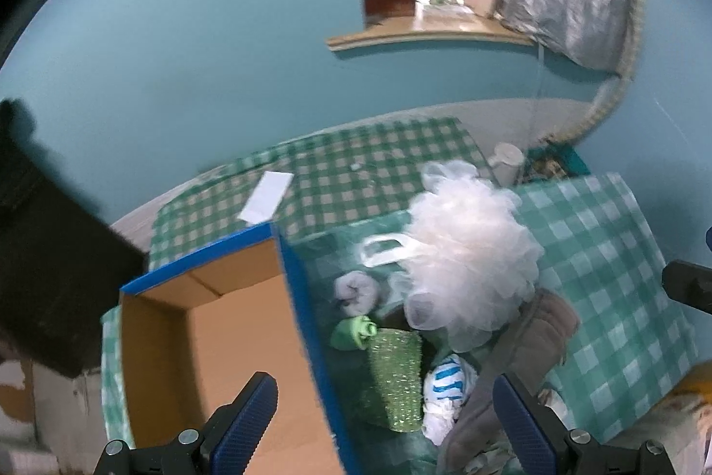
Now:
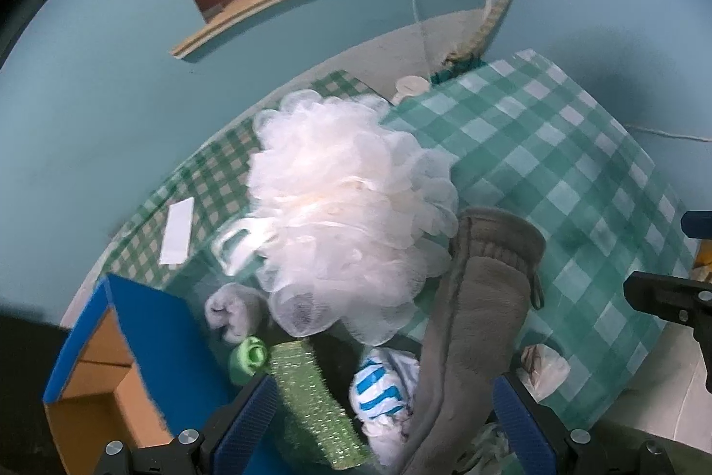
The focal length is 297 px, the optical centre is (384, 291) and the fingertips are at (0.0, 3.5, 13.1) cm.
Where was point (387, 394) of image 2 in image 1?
[455, 385]
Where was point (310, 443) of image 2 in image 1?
[377, 406]
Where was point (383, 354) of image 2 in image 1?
[459, 359]
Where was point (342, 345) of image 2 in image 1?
[426, 344]
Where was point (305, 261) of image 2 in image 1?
[443, 282]
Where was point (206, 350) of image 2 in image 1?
[311, 311]
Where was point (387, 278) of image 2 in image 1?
[483, 312]
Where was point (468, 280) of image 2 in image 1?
[532, 330]
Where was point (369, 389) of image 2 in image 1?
[444, 378]
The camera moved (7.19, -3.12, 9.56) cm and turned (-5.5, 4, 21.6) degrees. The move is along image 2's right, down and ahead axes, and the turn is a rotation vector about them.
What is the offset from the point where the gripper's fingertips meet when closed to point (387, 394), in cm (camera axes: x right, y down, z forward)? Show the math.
In image 1: (455, 385)
Lens distortion: too large to triangulate
Depth by eye ≈ 19.0 cm
Right of the camera ≈ 0.2 cm
Down from the camera ≈ 6.8 cm
From the fingertips = (right, down, depth) - fingertips = (0.2, 6.8, 19.0) - (0.0, 3.5, 13.1) = (0.2, 3.3, 5.9) cm
If I closed now, would that point be between the fingertips? no
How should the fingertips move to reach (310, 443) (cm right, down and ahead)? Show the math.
In image 1: (377, 406)
Lens distortion: too large to triangulate
Depth by eye ≈ 21.1 cm
Right of the camera ≈ -5.9 cm
Down from the camera ≈ 12.1 cm
From the fingertips = (right, down, depth) - fingertips = (-5.9, 12.1, 21.1) - (0.0, 3.5, 13.1) = (-5.9, 8.6, 8.0) cm
If I closed now, would that point be between the fingertips? no
